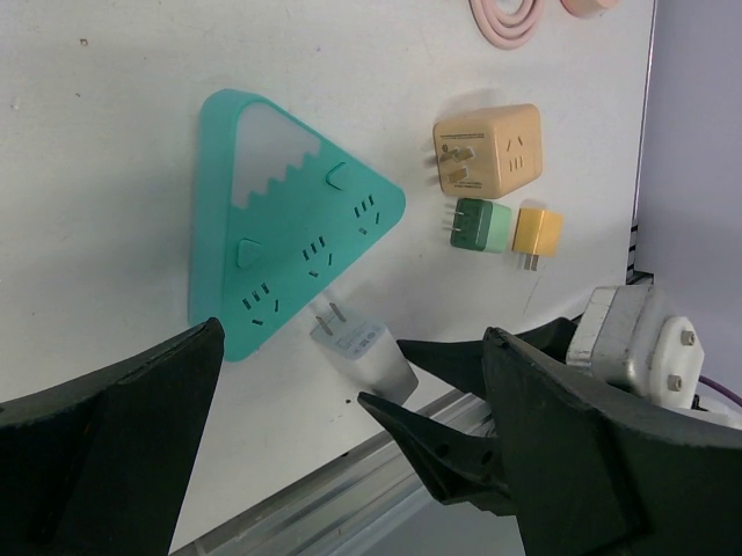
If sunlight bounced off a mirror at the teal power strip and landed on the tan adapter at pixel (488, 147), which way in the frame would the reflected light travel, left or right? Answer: right
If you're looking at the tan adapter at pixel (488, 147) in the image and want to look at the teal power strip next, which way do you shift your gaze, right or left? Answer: left
